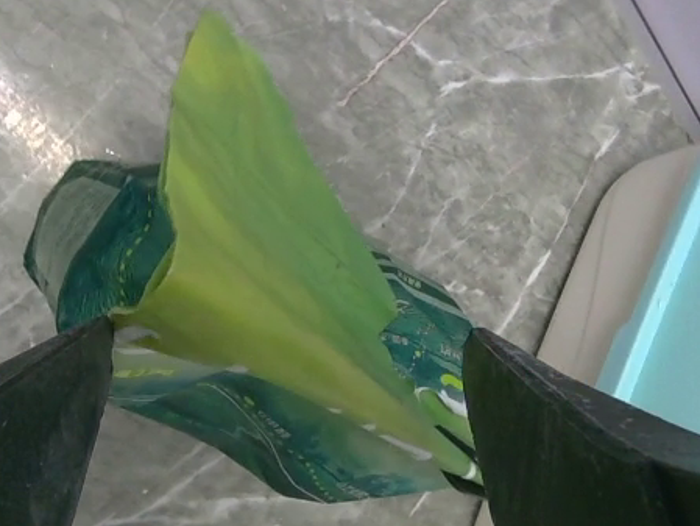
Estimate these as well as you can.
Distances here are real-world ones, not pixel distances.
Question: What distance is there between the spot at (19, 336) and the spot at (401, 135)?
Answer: Approximately 246 millimeters.

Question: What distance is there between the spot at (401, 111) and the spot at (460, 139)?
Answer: Approximately 48 millimeters.

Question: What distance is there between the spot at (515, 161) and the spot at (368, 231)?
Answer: Approximately 124 millimeters.

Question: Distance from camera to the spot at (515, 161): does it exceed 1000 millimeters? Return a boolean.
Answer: false

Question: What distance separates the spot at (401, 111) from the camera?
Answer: Somewhere near 383 millimeters.

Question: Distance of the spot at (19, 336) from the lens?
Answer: About 293 millimeters.

